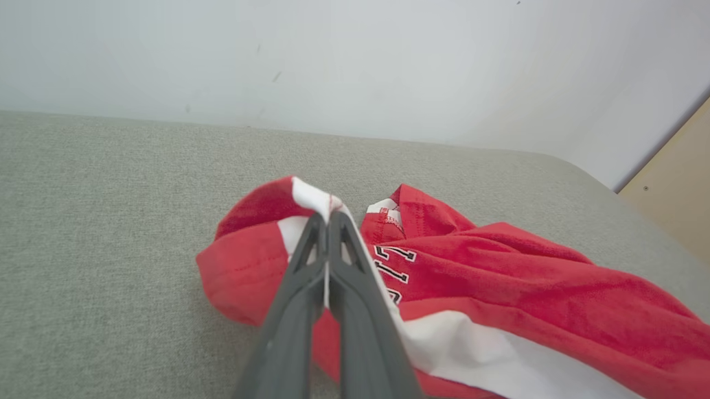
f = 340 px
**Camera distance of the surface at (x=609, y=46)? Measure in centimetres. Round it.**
Roughly 72 centimetres.

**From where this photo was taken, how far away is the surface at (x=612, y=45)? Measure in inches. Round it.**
Roughly 28 inches.

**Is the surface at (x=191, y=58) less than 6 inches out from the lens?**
No.

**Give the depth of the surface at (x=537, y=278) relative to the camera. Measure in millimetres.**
Roughly 175 millimetres.

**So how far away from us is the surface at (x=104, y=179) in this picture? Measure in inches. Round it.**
Roughly 8 inches.

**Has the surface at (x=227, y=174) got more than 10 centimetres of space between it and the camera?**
Yes.

